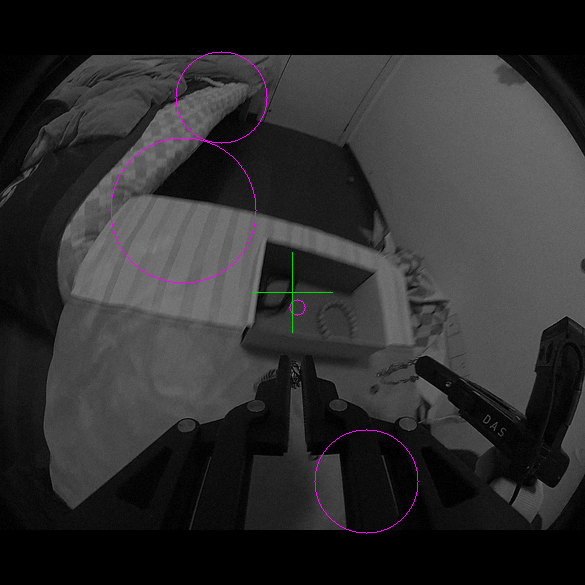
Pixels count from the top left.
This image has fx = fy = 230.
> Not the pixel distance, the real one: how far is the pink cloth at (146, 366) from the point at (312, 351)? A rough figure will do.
about 8 in
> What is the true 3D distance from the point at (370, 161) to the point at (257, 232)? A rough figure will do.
about 66 in
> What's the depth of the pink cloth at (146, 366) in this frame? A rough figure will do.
about 9 in
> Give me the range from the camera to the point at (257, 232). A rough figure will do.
about 14 in
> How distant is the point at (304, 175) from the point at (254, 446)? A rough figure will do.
about 62 in
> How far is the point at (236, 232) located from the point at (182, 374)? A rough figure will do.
about 9 in
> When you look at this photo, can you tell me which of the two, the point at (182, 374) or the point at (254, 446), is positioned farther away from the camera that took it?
the point at (182, 374)
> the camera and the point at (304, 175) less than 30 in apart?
no
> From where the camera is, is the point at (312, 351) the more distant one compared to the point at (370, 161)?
no
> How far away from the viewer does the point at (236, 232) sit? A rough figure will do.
about 14 in
